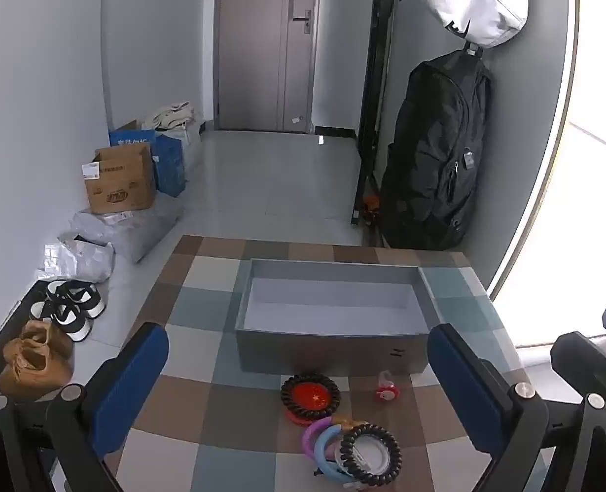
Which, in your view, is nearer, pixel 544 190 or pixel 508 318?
pixel 544 190

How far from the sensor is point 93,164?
893 mm

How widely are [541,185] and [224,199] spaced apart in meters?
1.315

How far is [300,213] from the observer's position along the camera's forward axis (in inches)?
54.36

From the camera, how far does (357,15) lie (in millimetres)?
1851

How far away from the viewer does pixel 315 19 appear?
1.902 m

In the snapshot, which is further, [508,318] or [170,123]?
[170,123]

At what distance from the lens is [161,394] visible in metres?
0.231

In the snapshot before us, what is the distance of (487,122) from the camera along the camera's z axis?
1.603 feet

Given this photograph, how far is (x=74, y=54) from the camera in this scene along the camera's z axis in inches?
28.20

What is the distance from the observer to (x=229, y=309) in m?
0.328

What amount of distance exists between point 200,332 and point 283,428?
13.4cm

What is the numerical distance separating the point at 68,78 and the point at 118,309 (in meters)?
0.866

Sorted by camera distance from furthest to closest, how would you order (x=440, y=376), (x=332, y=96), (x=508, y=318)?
1. (x=332, y=96)
2. (x=508, y=318)
3. (x=440, y=376)

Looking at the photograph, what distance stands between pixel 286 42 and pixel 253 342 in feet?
8.097

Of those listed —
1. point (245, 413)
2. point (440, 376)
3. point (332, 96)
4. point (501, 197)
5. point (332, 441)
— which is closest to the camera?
point (440, 376)

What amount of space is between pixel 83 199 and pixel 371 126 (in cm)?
117.3

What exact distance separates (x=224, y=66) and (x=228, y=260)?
2.372 meters

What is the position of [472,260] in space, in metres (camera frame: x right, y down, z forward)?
(0.359, 0.032, 0.572)

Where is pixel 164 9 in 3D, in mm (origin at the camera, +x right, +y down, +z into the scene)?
(-813, -1406, 1258)

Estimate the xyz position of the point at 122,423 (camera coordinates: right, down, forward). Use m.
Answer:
(-0.050, 0.050, 0.063)

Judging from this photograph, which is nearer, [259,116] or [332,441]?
[332,441]

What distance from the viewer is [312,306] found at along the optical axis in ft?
1.110
